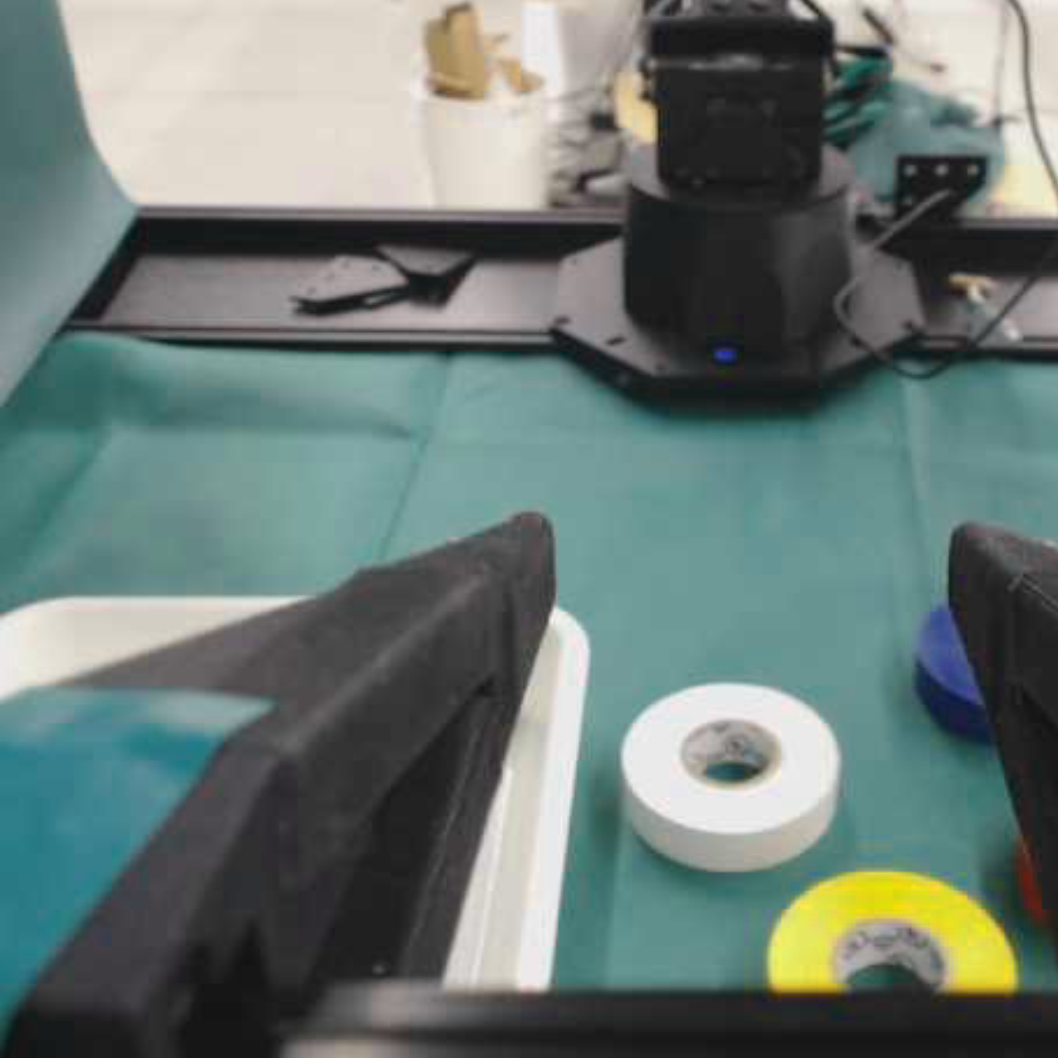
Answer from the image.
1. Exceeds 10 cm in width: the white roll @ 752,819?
No.
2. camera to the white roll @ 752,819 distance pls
49.8 cm.
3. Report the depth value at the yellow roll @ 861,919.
46.4 cm.
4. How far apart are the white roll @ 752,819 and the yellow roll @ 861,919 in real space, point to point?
5.3 cm.
